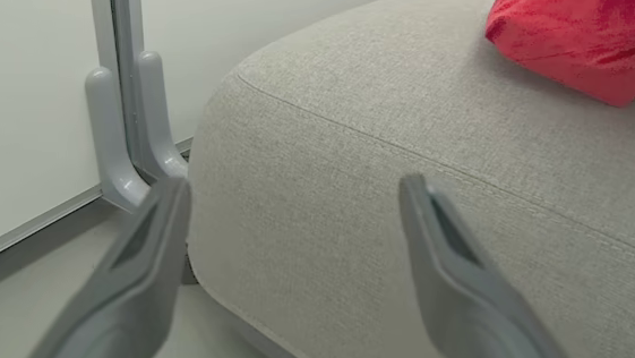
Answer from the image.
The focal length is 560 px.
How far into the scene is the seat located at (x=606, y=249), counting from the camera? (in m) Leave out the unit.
0.310
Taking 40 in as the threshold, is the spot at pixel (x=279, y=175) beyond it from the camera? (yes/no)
No
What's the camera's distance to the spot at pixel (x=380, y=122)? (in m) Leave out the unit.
0.395
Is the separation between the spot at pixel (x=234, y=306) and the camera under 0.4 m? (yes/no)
No
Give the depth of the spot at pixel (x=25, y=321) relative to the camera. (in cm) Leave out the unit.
66.2
